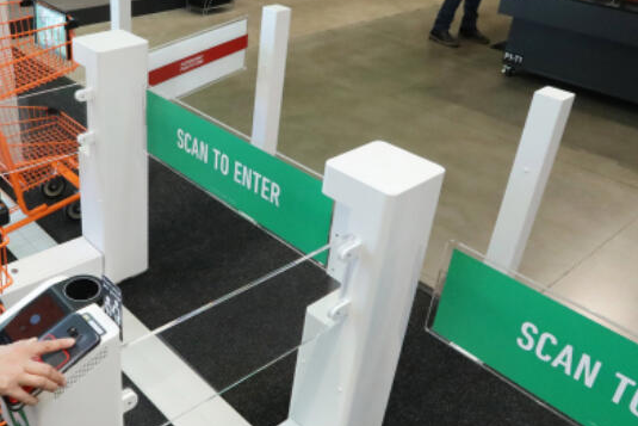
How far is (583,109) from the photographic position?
527cm

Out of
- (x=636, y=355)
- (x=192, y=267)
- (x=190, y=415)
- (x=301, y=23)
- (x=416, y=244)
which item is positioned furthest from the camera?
(x=301, y=23)

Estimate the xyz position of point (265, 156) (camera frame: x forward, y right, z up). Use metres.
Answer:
(2.01, -0.17, 0.17)

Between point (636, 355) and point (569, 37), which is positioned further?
point (569, 37)

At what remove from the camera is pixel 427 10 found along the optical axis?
736 centimetres

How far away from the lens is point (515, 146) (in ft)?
15.0

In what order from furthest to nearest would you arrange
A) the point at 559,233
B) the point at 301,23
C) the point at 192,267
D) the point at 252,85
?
1. the point at 301,23
2. the point at 252,85
3. the point at 559,233
4. the point at 192,267

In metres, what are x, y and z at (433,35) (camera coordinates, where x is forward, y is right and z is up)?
(6.34, 0.98, 1.63)

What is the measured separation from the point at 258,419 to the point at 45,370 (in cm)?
144

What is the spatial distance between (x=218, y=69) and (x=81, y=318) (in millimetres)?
2359

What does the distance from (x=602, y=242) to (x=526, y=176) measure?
4.50ft

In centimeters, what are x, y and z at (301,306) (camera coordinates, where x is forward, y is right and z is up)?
(265, -9, -36)

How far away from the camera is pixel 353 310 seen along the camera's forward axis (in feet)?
5.67

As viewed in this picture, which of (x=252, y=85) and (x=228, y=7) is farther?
(x=228, y=7)

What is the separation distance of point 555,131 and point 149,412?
1.60 meters

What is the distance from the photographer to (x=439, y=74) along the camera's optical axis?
5.57 metres

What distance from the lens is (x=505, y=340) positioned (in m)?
1.54

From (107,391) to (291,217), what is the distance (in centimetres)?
94

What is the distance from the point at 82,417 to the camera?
3.61 feet

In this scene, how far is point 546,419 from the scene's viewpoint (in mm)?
2544

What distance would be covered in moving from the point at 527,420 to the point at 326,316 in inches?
43.8

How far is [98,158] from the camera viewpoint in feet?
7.63

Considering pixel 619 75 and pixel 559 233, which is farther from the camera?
pixel 619 75
